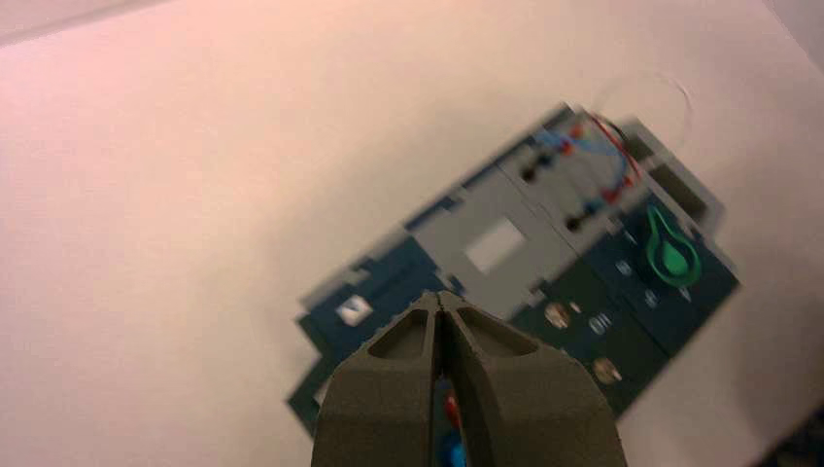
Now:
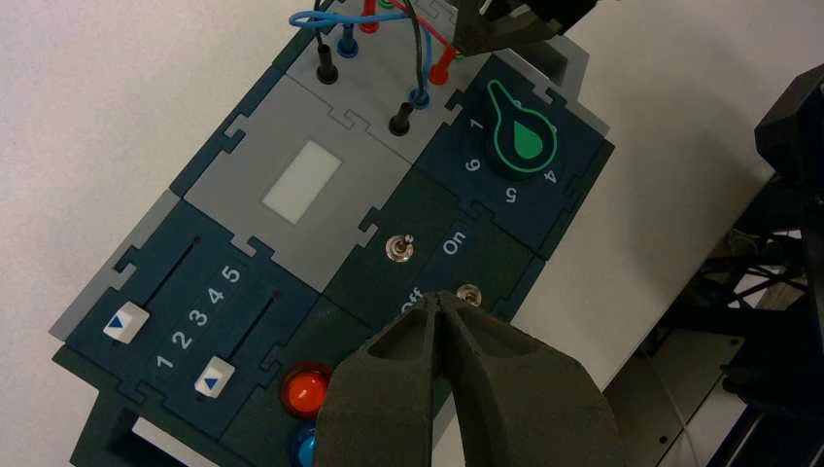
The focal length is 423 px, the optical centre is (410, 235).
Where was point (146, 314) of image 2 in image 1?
[371, 309]
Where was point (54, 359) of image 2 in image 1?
[299, 322]
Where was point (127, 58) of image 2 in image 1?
[365, 128]
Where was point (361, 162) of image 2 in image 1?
[540, 243]
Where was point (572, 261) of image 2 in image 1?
[676, 376]
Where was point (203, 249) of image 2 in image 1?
[416, 274]
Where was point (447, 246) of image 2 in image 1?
[594, 324]
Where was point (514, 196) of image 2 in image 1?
[654, 301]
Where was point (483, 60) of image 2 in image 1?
[643, 193]
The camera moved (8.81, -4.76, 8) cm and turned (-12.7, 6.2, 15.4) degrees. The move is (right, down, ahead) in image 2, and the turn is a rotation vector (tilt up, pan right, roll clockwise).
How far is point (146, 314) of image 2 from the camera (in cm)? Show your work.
In image 1: (371, 309)
Lens distortion: small
With the camera's turn undone = (371, 309) rotated by (12.7, -6.2, -15.4) degrees = (334, 230)
Parallax in x = 334 − 146 = 188 px
Pixels from centre = 334 − 410 = -76 px
Depth = (focal length × move right − pixels from centre × move ahead) ÷ parallax = (423 × 8.81 − (-76) × 8) ÷ 188 = (3726.63 − (-608)) ÷ 188 = 4334.63 ÷ 188 = 23.1 cm
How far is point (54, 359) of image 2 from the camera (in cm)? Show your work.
In image 1: (299, 322)
Lens distortion: small
With the camera's turn undone = (299, 322) rotated by (12.7, -6.2, -15.4) degrees = (268, 262)
Parallax in x = 268 − 54 = 214 px
Pixels from centre = 268 − 410 = -142 px
Depth = (focal length × move right − pixels from centre × move ahead) ÷ parallax = (423 × 8.81 − (-142) × 8) ÷ 214 = (3726.63 − (-1136)) ÷ 214 = 4862.63 ÷ 214 = 22.7 cm
